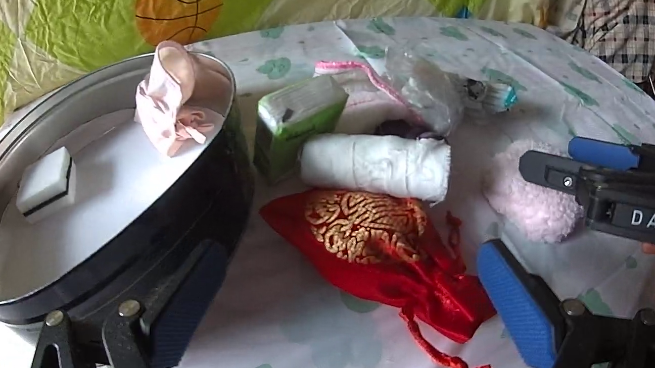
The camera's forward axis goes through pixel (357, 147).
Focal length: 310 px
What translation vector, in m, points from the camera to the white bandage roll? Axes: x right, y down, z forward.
(0.022, 0.006, 0.150)

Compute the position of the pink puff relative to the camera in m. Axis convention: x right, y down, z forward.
(0.114, 0.035, 0.152)

